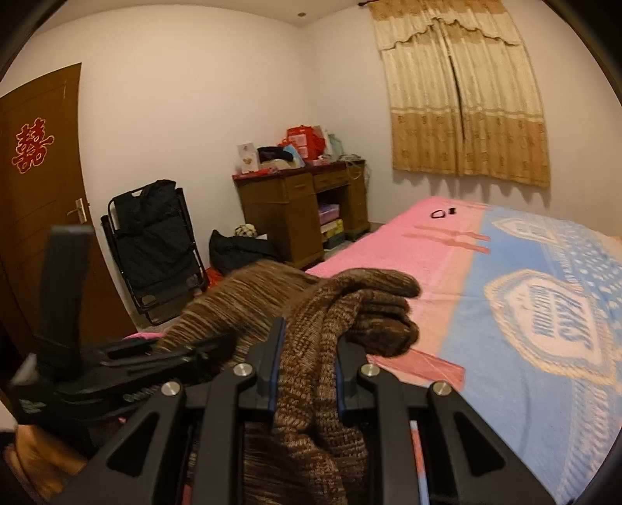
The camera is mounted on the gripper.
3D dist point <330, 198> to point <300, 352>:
2.0 metres.
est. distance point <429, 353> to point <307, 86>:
2.6 metres.
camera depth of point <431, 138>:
1.5 metres.
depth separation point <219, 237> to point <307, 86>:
0.3 metres.
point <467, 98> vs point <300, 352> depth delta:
1.0 metres.
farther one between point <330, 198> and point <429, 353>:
Point <330, 198>.
